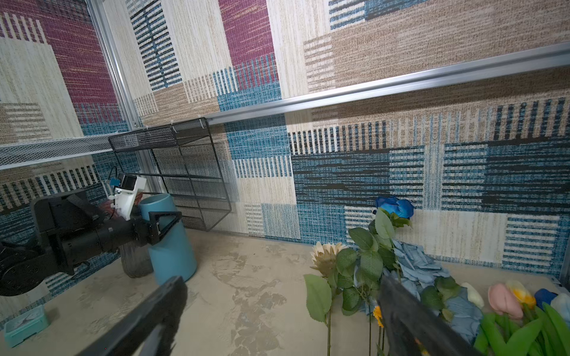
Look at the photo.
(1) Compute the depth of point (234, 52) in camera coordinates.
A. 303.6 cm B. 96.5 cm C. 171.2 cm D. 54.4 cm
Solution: D
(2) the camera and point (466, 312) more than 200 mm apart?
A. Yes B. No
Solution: A
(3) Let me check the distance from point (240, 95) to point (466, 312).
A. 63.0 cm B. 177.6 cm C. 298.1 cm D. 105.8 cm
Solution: A
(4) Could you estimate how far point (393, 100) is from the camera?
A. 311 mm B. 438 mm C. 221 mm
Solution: B
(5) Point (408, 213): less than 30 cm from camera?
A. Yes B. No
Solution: B
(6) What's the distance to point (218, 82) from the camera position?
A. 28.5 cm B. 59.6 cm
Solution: B
